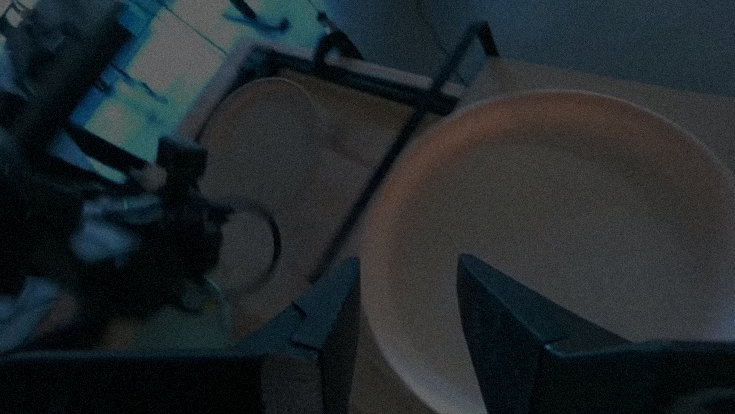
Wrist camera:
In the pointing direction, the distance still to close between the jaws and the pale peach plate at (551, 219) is 9.6 cm.
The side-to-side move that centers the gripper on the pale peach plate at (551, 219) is 8.9 cm to the right.
